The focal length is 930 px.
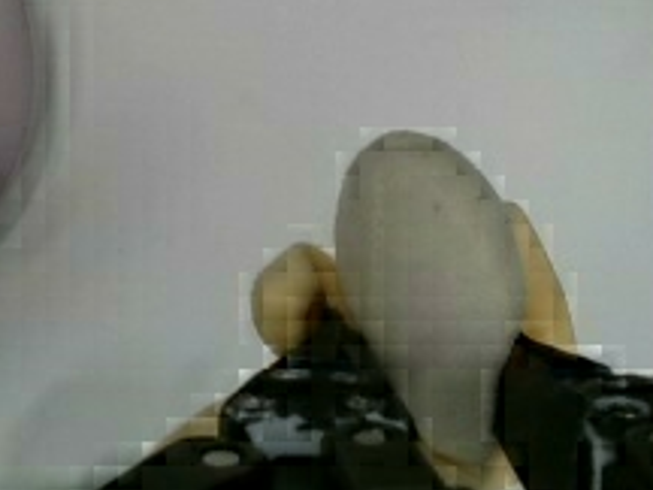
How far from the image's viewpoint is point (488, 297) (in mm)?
165

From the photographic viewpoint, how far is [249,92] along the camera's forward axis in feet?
1.528

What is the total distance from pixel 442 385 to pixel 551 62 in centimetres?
35.4

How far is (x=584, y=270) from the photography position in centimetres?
49.1

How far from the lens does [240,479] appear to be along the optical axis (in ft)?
0.354

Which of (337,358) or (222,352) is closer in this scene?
(337,358)

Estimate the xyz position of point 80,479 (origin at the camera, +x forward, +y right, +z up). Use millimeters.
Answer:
(476, -126, -120)

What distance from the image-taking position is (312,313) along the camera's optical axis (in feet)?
0.593

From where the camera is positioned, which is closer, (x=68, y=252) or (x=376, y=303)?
(x=376, y=303)

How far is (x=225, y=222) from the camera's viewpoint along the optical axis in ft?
1.544

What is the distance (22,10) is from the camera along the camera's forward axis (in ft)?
1.456

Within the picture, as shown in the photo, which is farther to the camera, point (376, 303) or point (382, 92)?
point (382, 92)

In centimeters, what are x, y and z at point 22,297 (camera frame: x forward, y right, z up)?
(46.5, -15.4, -2.7)

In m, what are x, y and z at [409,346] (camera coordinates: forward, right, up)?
(0.164, 0.014, -0.017)

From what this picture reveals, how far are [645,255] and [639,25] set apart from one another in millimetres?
117

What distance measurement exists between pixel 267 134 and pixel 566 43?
0.522 ft

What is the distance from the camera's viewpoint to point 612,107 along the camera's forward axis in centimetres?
48.8

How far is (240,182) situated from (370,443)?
14.25 inches

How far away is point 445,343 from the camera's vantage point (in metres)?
0.163

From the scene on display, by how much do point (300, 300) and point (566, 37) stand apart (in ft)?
1.140

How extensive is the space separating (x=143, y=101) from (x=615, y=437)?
37.0 centimetres
